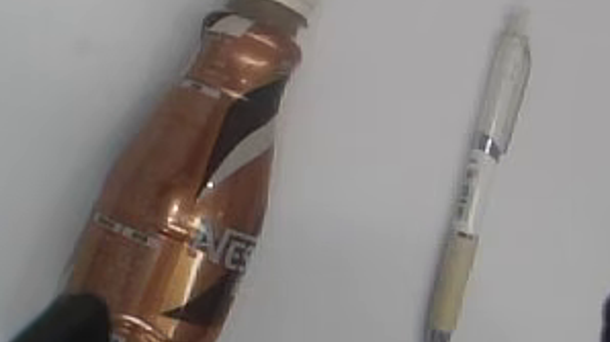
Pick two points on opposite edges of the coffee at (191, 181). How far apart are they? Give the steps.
Real size ≈ 5.3 cm
Edges: (121, 153), (265, 211)
Size in the image = √((265 − 121)² + (211 − 153)²) = 155 px
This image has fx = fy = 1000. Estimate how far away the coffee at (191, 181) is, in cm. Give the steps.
Distance = focal length × real size / size in the image = 1000 × 5.3 / 155 = 34.2 cm
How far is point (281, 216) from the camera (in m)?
0.39
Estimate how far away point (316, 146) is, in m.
0.40
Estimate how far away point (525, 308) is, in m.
0.42
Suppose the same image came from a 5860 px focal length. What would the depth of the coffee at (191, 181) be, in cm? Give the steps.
Distance = focal length × real size / size in the image = 5860 × 5.3 / 155 = 200.4 cm
